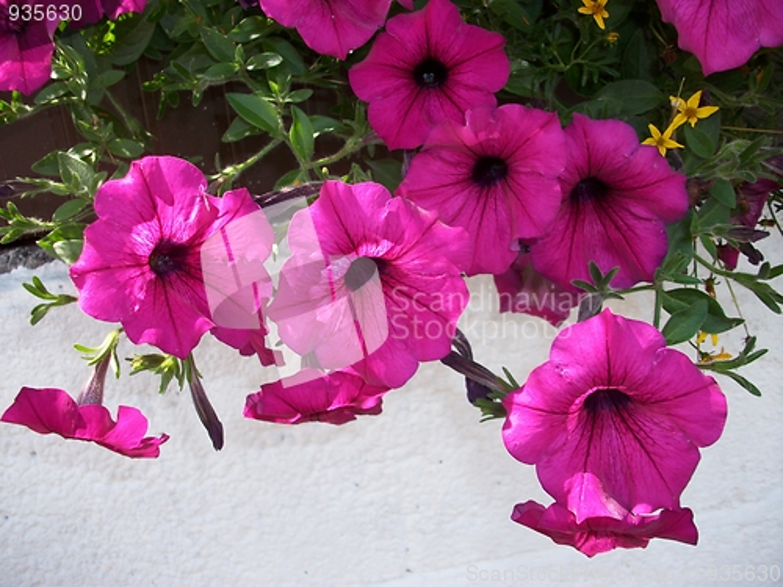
The green leaf at [713, 309] measures 1.3 cm across.
The real width of the flower trumpet shape at [614, 418] is roughly 7.5 cm.
A gripper closing on the yellow flower cluster at [678, 121] needs an opening of about 2.4 cm.
The yellow flower cluster at [678, 121] lies at roughly 47.0 cm from the camera.
The image puts the green leaf at [713, 309] at a depth of 48.6 cm.
